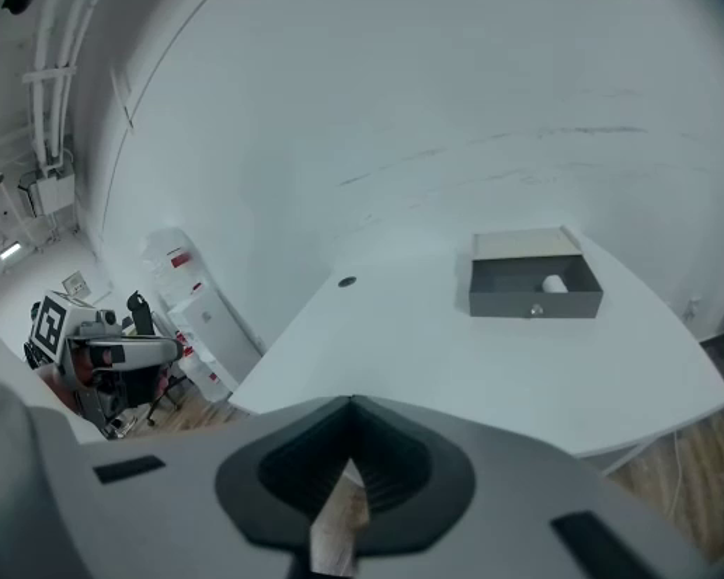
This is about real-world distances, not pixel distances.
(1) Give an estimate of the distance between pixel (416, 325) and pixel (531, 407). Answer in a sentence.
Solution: Taking depth into account, pixel (416, 325) and pixel (531, 407) are 23.8 cm apart.
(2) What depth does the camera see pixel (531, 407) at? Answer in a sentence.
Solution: The estimated depth of pixel (531, 407) from the camera is 19.9 cm.
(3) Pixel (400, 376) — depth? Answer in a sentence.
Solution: Seen from the camera, pixel (400, 376) lies at a depth of 31.7 cm.
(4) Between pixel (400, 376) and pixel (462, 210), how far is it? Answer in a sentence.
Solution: The direct distance between pixel (462, 210) and pixel (400, 376) works out to 47.2 cm.
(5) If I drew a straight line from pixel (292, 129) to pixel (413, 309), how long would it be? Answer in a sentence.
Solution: A straight line from pixel (292, 129) to pixel (413, 309) would be 62.7 cm long.
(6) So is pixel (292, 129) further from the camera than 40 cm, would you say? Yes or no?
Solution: Yes.
